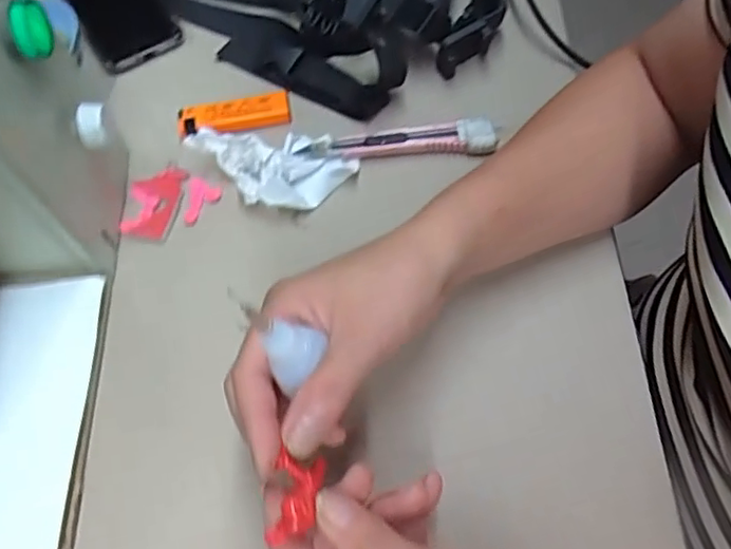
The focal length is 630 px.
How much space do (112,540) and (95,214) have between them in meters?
0.19

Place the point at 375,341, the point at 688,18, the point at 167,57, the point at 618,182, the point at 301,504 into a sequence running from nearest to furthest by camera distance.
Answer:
the point at 301,504 < the point at 375,341 < the point at 688,18 < the point at 618,182 < the point at 167,57

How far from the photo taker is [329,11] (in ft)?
1.60

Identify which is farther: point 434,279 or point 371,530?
point 434,279

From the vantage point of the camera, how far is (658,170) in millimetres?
382

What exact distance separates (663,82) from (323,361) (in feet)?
0.84

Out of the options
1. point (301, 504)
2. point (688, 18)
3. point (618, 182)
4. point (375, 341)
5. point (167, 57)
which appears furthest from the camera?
point (167, 57)

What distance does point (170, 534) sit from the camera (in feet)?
1.08

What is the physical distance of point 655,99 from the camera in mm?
369

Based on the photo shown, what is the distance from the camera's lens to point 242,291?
40.6 centimetres

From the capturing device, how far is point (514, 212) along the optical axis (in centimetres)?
33.7

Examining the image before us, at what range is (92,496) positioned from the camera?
0.33 m

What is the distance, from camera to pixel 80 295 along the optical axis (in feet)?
1.24

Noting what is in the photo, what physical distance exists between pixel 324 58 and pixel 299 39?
2.3 centimetres

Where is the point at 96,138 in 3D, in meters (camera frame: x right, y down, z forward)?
(-0.155, -0.078, 0.363)

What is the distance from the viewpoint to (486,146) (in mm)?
428

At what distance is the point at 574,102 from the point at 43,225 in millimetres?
316

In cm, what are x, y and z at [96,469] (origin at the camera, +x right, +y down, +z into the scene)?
(-14.6, 10.6, 34.1)

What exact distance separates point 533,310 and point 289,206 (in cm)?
16.9

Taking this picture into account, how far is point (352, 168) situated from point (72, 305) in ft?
0.64

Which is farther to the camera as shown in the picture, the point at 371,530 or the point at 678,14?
the point at 678,14

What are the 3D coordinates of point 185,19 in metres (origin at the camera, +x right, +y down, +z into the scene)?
(-0.147, -0.208, 0.512)
